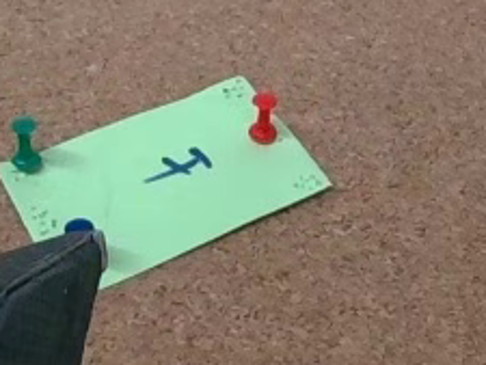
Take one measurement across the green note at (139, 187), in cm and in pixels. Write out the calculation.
Physical size ~ 7.4 cm
Opposite edges: (31, 234), (284, 124)
Size in pixels = sqrt((284 - 31)**2 + (234 - 124)**2) = 276 px
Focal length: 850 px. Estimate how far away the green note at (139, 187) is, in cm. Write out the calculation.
Distance from the camera = focal length * physical size / size in pixels = 850 * 7.4 / 276 = 22.8 cm
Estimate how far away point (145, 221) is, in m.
0.212
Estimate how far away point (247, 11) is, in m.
0.275
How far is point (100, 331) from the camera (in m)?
0.190
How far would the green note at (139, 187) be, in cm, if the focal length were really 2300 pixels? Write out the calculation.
Distance from the camera = focal length * physical size / size in pixels = 2300 * 7.4 / 276 = 61.7 cm
